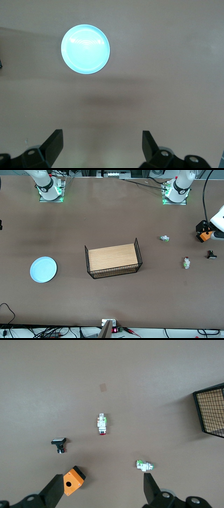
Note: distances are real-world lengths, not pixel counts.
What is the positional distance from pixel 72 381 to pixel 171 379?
1.255 feet

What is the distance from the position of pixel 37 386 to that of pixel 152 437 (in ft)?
1.676

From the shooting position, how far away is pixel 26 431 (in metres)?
0.580

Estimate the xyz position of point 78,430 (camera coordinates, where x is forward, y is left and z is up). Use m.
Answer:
(0.560, 0.143, -0.020)

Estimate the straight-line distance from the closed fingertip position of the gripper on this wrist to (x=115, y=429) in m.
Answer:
0.386

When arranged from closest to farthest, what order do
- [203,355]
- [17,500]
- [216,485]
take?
[203,355]
[216,485]
[17,500]

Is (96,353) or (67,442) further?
(67,442)

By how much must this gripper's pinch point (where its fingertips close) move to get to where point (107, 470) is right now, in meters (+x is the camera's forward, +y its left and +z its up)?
(0.408, 0.013, -0.128)

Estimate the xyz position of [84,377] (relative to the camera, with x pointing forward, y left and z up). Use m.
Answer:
(0.531, 0.111, 0.187)

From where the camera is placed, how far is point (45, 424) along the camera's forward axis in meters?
0.570

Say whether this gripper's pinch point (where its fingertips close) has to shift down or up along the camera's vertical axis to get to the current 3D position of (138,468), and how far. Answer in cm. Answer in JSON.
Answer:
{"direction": "down", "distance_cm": 11.7}

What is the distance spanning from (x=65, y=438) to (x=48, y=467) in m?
0.157

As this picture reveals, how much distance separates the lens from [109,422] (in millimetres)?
545

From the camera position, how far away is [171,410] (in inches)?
20.39

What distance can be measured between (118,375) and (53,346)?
283mm

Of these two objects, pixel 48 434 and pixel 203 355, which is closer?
pixel 203 355

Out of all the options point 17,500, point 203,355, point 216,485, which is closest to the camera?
point 203,355

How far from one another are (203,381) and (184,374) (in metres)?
0.077

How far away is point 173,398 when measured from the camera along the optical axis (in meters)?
0.512

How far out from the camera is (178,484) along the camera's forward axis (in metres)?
0.553

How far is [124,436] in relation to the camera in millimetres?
547

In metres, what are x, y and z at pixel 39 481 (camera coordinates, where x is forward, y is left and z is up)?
(0.606, 0.333, -0.254)

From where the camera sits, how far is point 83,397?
541 millimetres

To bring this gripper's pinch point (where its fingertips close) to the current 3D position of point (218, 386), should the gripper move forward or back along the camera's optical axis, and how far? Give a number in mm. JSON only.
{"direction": "forward", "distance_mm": 195}

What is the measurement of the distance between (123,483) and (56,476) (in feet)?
1.584

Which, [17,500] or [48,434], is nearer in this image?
[48,434]

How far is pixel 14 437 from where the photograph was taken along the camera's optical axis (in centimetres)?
58.9
